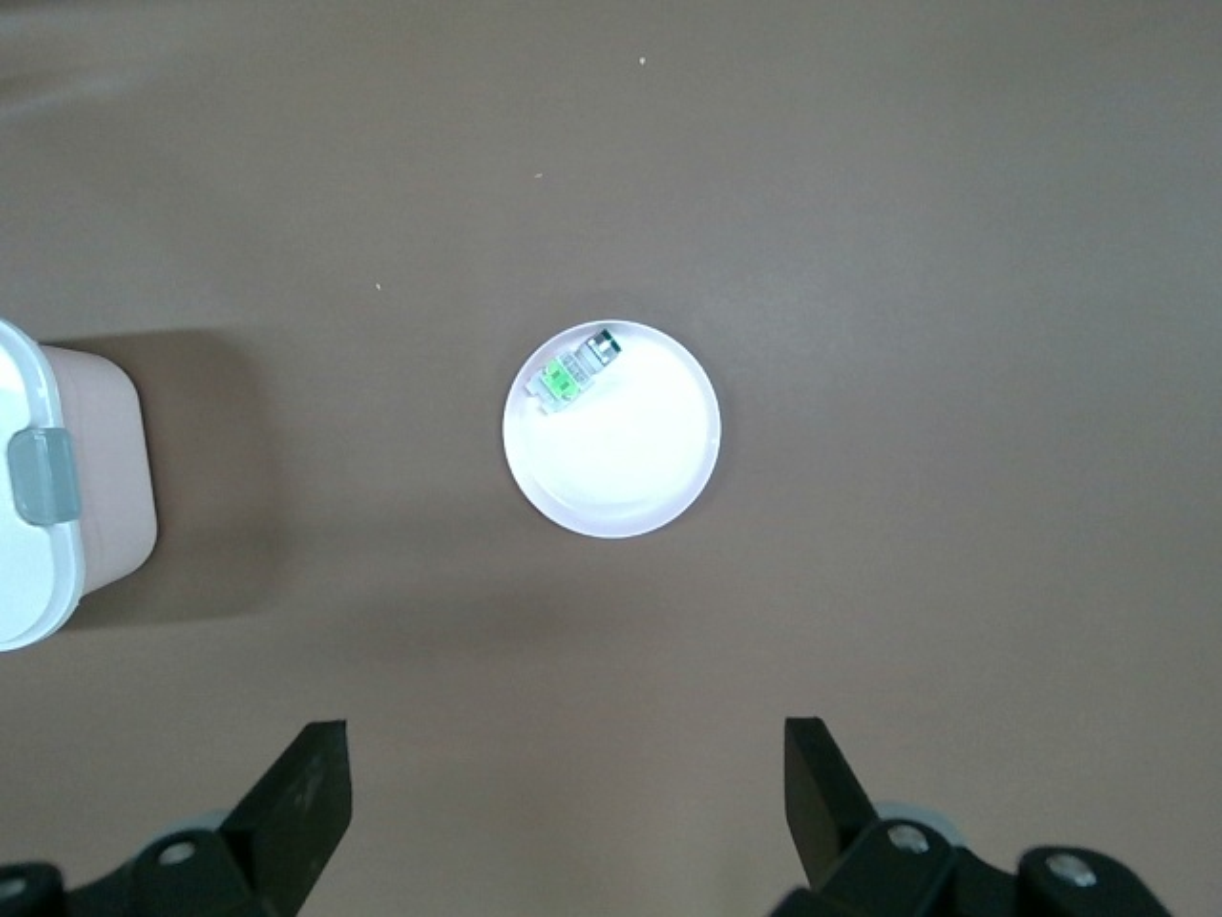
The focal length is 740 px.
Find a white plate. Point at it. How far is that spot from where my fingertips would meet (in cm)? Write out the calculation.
Where the fingertips would meet: pixel (567, 730), depth ≈ 16.4 cm
White plate: pixel (613, 467), depth ≈ 64.5 cm
Ahead = object depth - fingertip depth = 64.5 - 16.4 = 48.1 cm
Right of the fingertips ≈ 0.9 cm
Down from the fingertips ≈ -5.5 cm
Straight-line distance = √(ahead² + right² + down²) = √(48.1² + 0.9² + (-5.5)²) = 48.4 cm
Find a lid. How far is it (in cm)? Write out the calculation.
Position in the image: (41, 495)
Edge pixels: (42, 354), (42, 639)
Span in the image = 639 - 354 = 285 px
True span ≈ 19.9 cm
Depth = focal length × true span / span in the image = 740 × 19.9 / 285 = 51.7 cm
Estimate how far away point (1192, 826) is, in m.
0.669
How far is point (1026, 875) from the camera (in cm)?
9.7
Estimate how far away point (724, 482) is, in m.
0.650
